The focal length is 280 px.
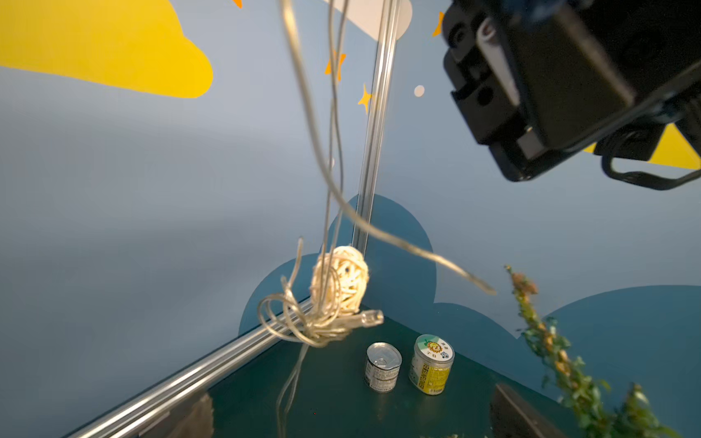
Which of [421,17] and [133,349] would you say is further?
[421,17]

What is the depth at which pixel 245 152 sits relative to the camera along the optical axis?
0.464 metres

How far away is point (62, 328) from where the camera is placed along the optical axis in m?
0.321

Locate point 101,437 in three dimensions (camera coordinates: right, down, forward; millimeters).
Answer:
(-329, 270, 352)

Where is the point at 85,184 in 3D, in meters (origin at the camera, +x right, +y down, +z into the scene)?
(-0.293, -0.035, 0.308)

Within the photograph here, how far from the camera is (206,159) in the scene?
415 mm

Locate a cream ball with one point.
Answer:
(341, 283)

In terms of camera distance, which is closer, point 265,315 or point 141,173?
point 141,173

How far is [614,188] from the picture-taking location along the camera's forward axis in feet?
1.714

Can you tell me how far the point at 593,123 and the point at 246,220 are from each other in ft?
1.624

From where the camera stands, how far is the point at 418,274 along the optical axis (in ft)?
2.513

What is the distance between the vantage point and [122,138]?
325 millimetres

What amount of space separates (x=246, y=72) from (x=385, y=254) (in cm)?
55.5

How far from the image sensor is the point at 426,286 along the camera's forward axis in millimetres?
758

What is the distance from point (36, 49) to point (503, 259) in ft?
2.568

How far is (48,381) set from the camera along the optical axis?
321 mm

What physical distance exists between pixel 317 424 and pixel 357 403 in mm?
85

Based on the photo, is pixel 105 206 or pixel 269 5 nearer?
pixel 105 206
